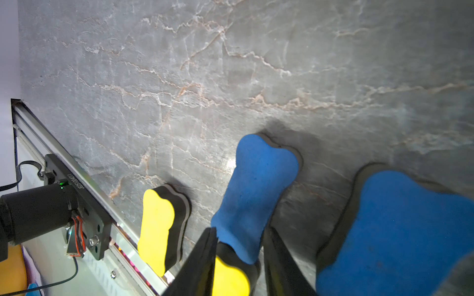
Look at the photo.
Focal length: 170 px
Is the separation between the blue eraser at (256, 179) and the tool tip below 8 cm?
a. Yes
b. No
a. Yes
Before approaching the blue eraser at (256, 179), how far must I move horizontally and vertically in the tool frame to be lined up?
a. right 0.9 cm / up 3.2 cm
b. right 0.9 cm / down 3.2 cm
a. right 0.9 cm / up 3.2 cm
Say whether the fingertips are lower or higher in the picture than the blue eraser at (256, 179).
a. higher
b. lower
b. lower
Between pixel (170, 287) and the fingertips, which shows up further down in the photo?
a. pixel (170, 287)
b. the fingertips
a. pixel (170, 287)
